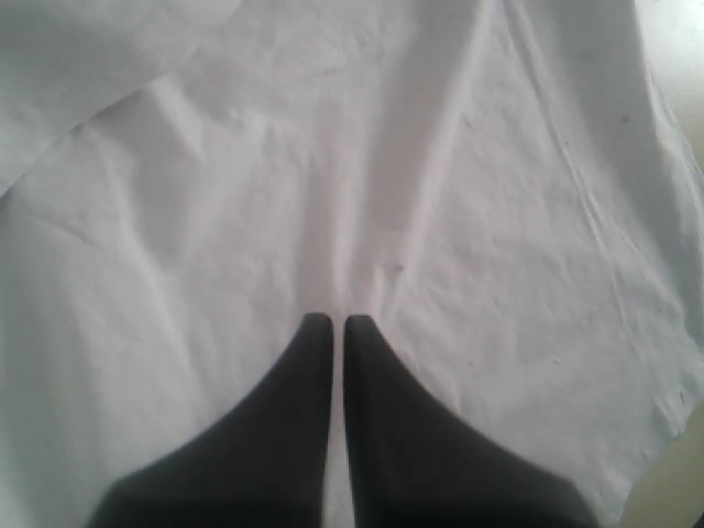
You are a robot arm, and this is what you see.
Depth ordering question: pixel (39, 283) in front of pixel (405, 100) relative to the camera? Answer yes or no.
Yes.
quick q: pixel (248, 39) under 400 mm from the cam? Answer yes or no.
Yes.
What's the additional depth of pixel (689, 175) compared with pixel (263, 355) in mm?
140 mm.
